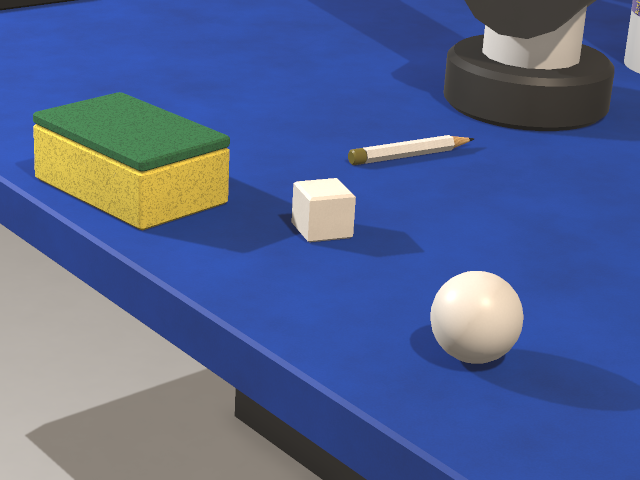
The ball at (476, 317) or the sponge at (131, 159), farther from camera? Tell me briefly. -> I think the sponge.
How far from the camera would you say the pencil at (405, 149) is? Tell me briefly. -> The pencil at (405, 149) sits about 83.3 centimetres away.
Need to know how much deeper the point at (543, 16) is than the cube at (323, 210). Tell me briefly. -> By about 15.5 centimetres.
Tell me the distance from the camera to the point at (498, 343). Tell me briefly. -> Approximately 59.2 centimetres.
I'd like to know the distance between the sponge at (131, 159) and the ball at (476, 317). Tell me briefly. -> About 21.3 centimetres, straight-line.
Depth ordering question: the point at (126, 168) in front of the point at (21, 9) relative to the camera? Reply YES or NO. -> YES
